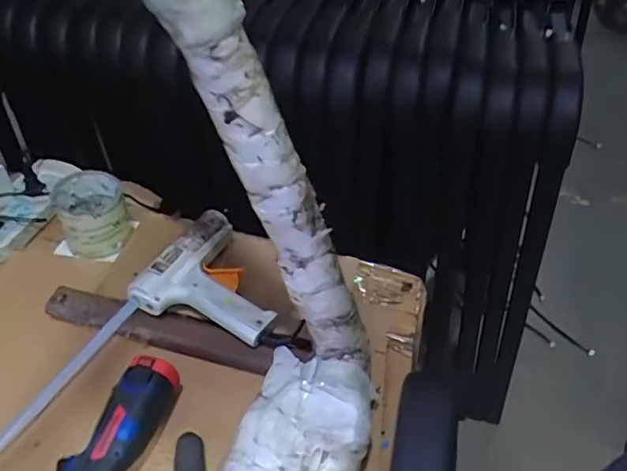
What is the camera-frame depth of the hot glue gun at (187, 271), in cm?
68.8
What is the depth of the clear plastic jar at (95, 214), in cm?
74.3
